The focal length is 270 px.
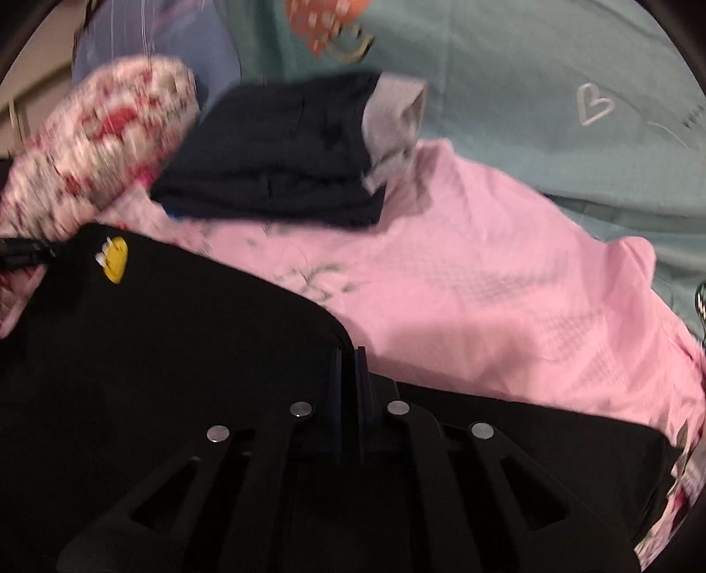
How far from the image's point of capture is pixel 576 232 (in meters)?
0.196

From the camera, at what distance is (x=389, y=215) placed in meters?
0.219

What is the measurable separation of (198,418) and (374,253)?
157mm

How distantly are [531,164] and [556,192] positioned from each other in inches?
1.58

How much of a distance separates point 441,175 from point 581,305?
0.594 feet

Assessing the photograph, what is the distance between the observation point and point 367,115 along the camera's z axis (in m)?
0.151

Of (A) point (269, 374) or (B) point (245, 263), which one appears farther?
(B) point (245, 263)

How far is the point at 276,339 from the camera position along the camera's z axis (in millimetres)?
149

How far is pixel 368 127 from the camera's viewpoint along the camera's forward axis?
0.495 feet

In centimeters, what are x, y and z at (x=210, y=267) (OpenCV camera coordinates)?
(-10.0, -1.4, 17.7)

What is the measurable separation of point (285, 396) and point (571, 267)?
0.811ft

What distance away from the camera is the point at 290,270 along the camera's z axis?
0.608ft

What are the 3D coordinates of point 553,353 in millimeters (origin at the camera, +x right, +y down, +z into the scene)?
(131, 43, 135)

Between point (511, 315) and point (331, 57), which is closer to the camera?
point (511, 315)

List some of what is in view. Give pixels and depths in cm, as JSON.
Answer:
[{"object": "teal blanket", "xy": [530, 88], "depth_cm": 16.9}]

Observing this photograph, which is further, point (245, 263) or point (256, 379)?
point (245, 263)

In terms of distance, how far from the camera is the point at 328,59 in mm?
264

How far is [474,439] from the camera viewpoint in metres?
0.061
